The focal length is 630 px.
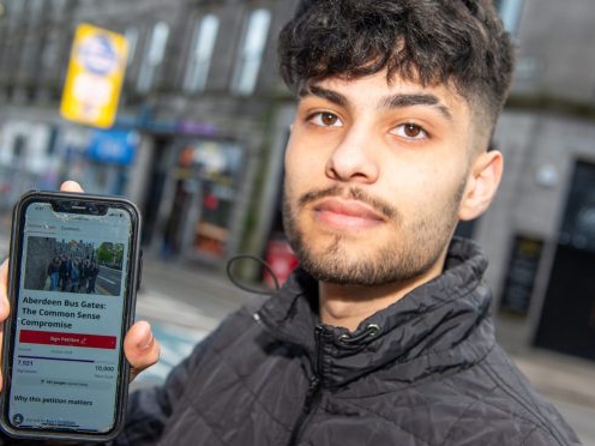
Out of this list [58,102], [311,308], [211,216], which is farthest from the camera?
[58,102]

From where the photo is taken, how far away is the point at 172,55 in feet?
70.5

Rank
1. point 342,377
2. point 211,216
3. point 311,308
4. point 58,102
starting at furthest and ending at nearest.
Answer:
1. point 58,102
2. point 211,216
3. point 311,308
4. point 342,377

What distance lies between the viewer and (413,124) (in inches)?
67.1

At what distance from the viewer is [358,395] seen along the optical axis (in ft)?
5.25

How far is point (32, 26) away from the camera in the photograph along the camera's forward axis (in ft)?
96.2

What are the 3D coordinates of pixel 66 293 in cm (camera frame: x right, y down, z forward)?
(-63, 19, 169)

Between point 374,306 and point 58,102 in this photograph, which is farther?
point 58,102

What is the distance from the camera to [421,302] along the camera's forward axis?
5.27 feet

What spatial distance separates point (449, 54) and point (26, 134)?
96.0 feet

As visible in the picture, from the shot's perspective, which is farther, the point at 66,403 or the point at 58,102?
the point at 58,102

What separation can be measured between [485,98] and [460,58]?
0.51 ft

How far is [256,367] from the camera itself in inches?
76.6

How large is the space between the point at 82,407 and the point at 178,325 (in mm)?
8002

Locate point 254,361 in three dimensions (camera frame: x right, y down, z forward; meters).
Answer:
(-0.13, 0.43, 1.97)

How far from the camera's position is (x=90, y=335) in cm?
167

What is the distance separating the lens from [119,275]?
1696 millimetres

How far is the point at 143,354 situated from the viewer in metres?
1.57

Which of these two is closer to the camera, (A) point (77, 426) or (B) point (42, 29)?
(A) point (77, 426)

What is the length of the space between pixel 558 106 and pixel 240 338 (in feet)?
42.9

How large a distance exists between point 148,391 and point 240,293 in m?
12.6

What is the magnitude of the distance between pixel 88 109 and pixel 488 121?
18133 mm

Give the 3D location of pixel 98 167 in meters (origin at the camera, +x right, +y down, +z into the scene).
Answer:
(-7.49, -2.11, 23.56)
